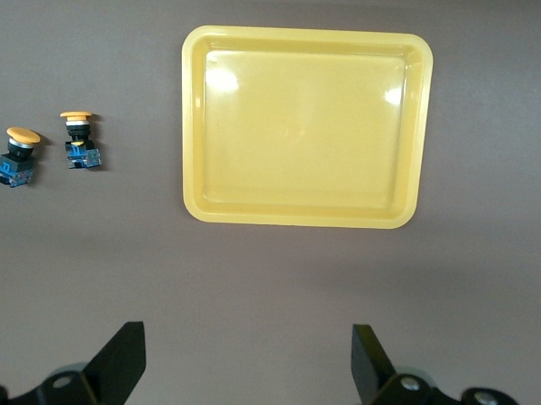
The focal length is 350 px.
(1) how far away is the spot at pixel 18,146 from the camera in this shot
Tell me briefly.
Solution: Somewhere near 491 millimeters.
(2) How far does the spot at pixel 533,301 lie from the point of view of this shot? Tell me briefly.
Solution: Estimated at 550 millimeters.
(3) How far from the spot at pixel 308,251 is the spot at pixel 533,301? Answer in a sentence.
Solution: It comes to 369 millimeters.
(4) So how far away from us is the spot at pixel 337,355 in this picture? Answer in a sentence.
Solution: The depth is 575 millimeters.
